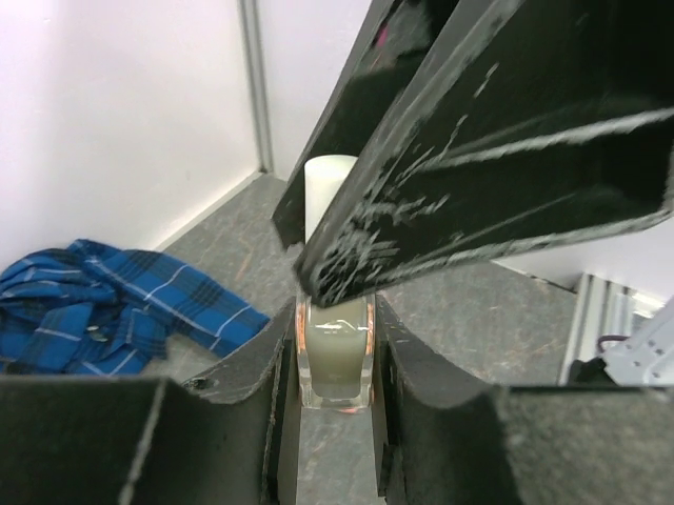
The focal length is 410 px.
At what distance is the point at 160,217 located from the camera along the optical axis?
0.793 m

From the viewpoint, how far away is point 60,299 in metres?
0.536

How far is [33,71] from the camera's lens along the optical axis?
0.520 meters

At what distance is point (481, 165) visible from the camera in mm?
87

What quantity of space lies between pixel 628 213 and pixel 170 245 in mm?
806

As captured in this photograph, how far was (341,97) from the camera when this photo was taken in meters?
0.106

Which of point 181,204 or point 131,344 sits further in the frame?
point 181,204

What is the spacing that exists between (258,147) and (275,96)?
0.461 feet

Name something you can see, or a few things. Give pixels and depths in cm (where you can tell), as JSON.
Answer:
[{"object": "small clear bottle", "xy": [335, 363]}, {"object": "white cap", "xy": [329, 187], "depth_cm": 9.9}]

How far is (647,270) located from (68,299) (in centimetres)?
90.8

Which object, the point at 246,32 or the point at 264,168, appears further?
the point at 264,168

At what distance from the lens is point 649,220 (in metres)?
0.090

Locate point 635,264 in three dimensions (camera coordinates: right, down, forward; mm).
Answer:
(510, 18, 712)

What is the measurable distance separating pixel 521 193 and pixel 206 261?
73.6 centimetres

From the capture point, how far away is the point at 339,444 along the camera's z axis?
21.24 inches

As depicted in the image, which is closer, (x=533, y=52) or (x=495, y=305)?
(x=533, y=52)

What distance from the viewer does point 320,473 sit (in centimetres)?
51.3

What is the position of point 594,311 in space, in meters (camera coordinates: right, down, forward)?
(0.434, 0.100, 0.706)
